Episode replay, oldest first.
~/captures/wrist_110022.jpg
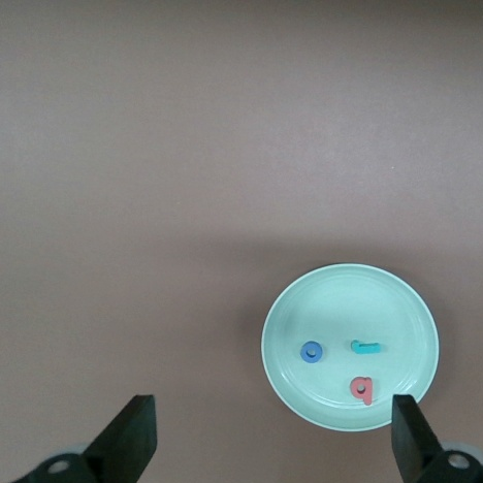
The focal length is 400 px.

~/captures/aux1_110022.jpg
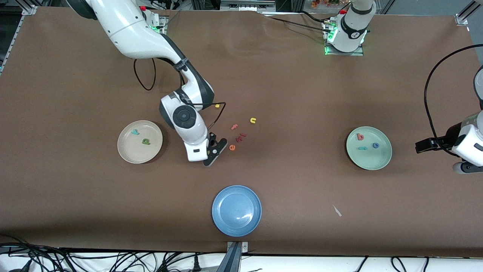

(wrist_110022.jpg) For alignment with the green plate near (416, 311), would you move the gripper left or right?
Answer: right
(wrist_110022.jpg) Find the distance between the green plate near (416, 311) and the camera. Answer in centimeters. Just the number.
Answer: 44.9
